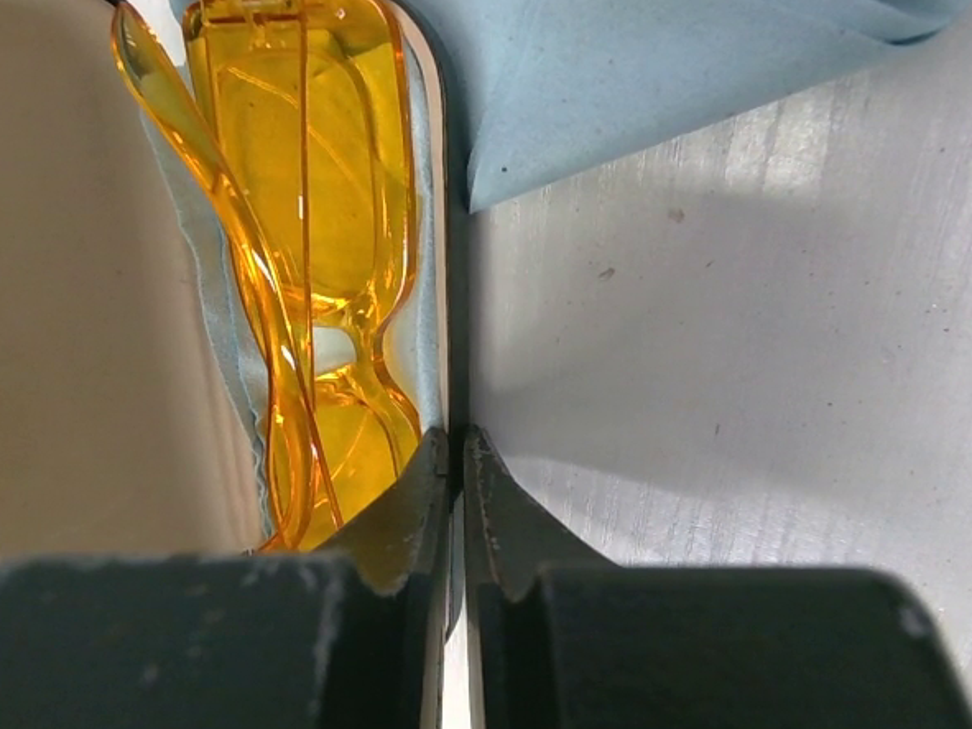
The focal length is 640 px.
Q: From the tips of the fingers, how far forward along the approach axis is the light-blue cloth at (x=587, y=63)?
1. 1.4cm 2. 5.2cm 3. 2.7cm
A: 3
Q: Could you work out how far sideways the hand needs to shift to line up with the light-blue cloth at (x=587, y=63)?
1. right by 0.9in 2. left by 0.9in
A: 1
